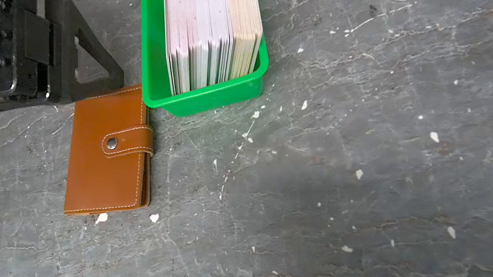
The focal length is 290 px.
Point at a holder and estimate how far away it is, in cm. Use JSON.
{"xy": [107, 157], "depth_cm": 24.8}
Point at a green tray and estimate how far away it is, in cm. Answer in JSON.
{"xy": [151, 49], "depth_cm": 23.2}
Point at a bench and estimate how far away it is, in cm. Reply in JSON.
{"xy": [405, 183], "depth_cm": 18.6}
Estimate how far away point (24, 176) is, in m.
0.296
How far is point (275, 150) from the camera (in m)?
0.219
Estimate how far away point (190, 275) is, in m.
0.216
